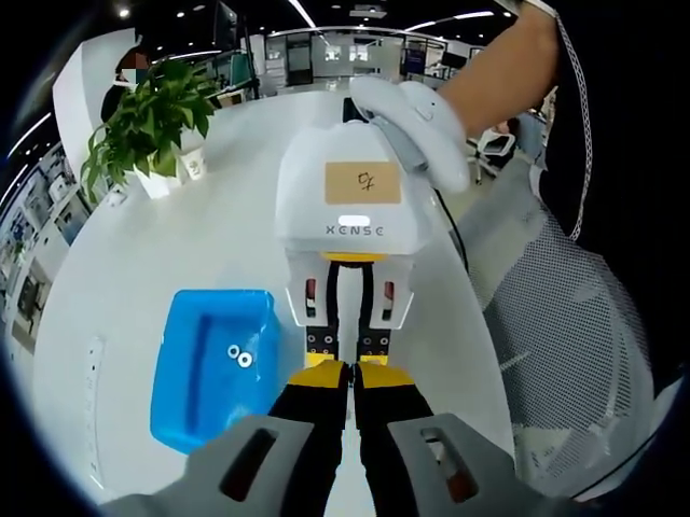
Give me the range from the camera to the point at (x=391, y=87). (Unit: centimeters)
About 7.1cm.

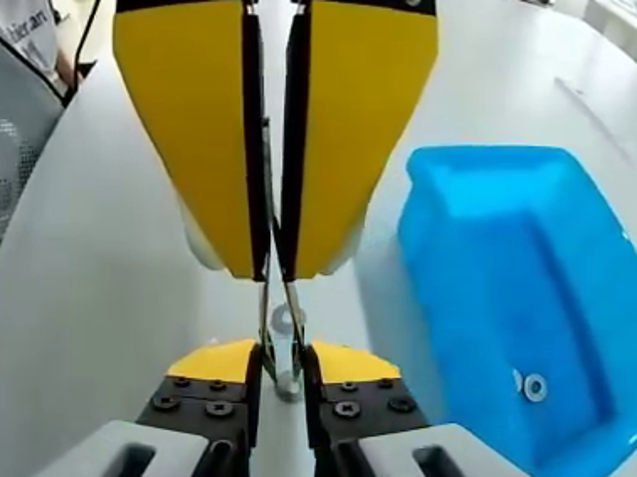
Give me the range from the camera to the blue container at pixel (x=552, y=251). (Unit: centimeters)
About 19.2cm.

